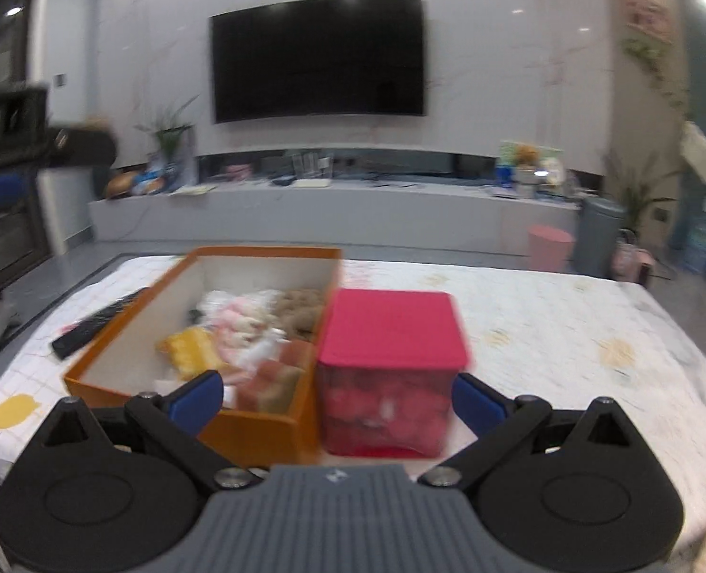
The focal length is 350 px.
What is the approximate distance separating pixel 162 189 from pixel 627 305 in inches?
91.77

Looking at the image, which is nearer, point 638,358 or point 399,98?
point 638,358

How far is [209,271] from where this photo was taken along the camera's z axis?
1.613 ft

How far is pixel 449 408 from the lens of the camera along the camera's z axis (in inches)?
10.84

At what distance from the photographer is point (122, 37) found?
161.1cm

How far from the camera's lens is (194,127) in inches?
75.64

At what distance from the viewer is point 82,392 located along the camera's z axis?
228 millimetres

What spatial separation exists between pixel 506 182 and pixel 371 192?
804mm

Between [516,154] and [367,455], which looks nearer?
[367,455]

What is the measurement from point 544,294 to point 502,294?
90 mm

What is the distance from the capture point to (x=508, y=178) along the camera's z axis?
184.2 cm

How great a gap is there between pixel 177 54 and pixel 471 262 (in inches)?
84.91

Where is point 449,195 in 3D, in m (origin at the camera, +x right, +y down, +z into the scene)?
(0.493, -0.466, 1.733)

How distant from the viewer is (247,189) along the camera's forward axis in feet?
6.07

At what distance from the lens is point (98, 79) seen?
1.75m

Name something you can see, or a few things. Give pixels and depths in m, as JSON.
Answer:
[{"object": "whole pink box", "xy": [392, 365], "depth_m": 0.266}, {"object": "remote", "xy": [92, 327], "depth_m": 0.472}, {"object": "table", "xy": [558, 322], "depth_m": 0.518}, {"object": "orange box", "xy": [249, 431], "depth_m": 0.217}]

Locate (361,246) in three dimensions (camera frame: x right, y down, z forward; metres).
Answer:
(0.043, -0.212, 1.900)

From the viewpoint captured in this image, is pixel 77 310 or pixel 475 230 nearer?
pixel 77 310
